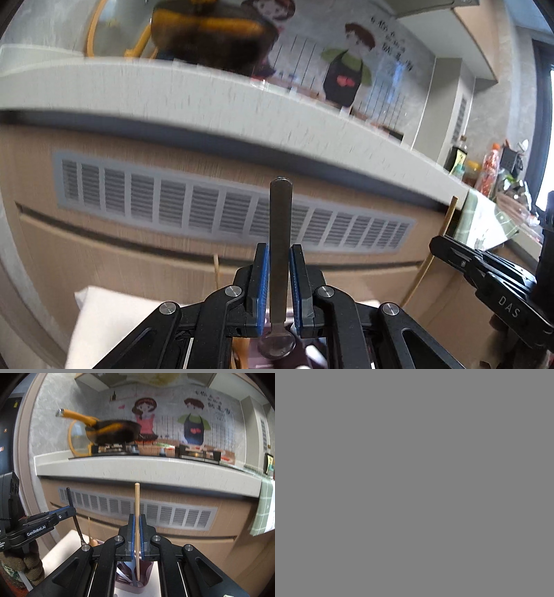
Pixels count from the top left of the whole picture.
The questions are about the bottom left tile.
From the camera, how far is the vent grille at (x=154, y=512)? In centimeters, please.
27.8
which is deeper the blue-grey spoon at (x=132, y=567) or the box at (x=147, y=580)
blue-grey spoon
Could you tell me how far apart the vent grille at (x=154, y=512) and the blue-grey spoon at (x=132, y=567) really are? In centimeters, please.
16.3
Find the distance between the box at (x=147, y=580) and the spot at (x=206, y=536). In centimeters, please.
22.3
